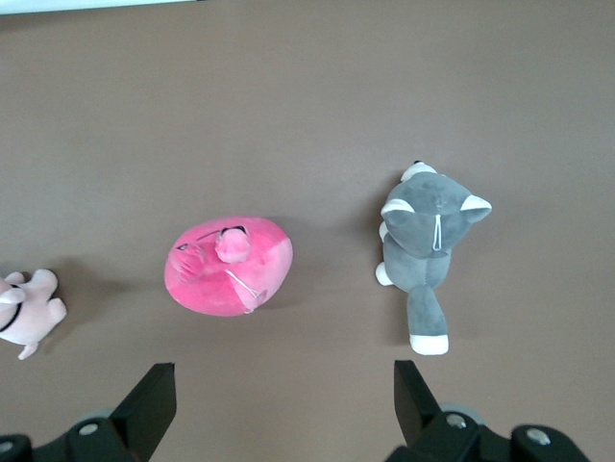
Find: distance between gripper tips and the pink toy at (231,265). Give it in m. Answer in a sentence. Measured from the fingertips, the pink toy at (231,265) is 0.292 m away.
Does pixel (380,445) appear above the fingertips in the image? No.
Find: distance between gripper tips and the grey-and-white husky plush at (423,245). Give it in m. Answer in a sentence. Measured from the fingertips, the grey-and-white husky plush at (423,245) is 0.374 m away.
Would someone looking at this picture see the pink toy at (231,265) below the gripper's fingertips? No.
